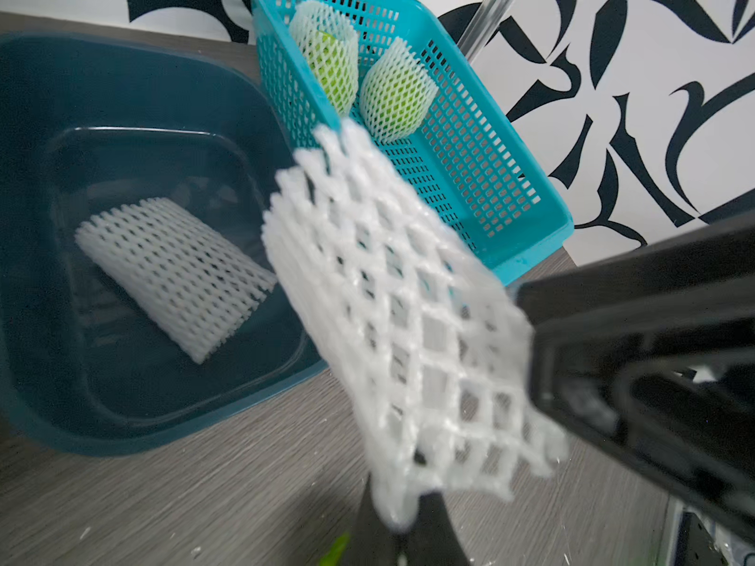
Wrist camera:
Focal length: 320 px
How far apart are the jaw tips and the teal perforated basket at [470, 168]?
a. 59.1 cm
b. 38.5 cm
b. 38.5 cm
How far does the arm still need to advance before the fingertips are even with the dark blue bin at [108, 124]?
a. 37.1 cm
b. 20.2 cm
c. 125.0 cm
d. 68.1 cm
b. 20.2 cm
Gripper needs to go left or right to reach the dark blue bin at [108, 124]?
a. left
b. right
a. left
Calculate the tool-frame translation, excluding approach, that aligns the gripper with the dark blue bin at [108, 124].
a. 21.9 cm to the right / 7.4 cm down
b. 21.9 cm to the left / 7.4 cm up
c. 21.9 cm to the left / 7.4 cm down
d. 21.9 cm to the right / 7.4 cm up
b. 21.9 cm to the left / 7.4 cm up
